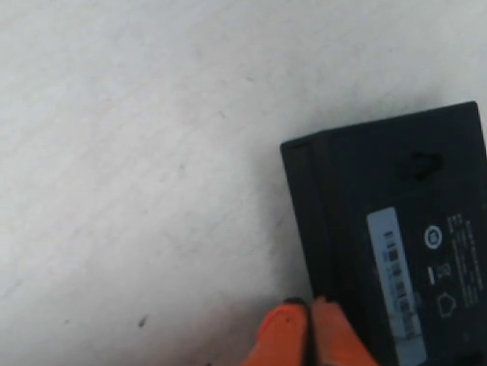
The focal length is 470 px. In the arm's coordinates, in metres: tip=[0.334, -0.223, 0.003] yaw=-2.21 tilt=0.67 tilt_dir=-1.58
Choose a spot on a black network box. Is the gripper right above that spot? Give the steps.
Black network box: pixel (392, 198)
Going straight down, the gripper lands at: (288, 323)
Gap right in the image ≈ 0.016 m
Gap up in the image ≈ 0.033 m
Image right, in the arm's axes = (cos(yaw), sin(yaw)) = (cos(-2.21), sin(-2.21)) = (-0.597, -0.803)
Image up, in the arm's axes = (-sin(yaw), cos(yaw)) = (0.803, -0.597)
Move = gap right × image right + gap up × image up = 0.016 × (-0.597, -0.803) + 0.033 × (0.803, -0.597) = (0.017, -0.033) m
Target = tip + move = (0.334, -0.223) + (0.017, -0.033) = (0.351, -0.256) m
Length of the move = √(0.017² + (-0.033)²) = 0.037 m
Lined up (within 0.02 m)? 0.037 ≥ 0.02, so no
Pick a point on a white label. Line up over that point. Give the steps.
White label: pixel (387, 241)
Going straight down, the gripper lands at: (288, 323)
Gap right in the image ≈ 0.014 m
Gap up in the image ≈ 0.023 m
Image right, in the arm's axes = (cos(yaw), sin(yaw)) = (cos(-2.21), sin(-2.21)) = (-0.597, -0.803)
Image up, in the arm's axes = (-sin(yaw), cos(yaw)) = (0.803, -0.597)
Move = gap right × image right + gap up × image up = 0.014 × (-0.597, -0.803) + 0.023 × (0.803, -0.597) = (0.010, -0.025) m
Target = tip + move = (0.334, -0.223) + (0.010, -0.025) = (0.344, -0.248) m
Length of the move = √(0.010² + (-0.025)²) = 0.027 m
Already lined up (within 0.02 m)? 0.027 ≥ 0.02, so no
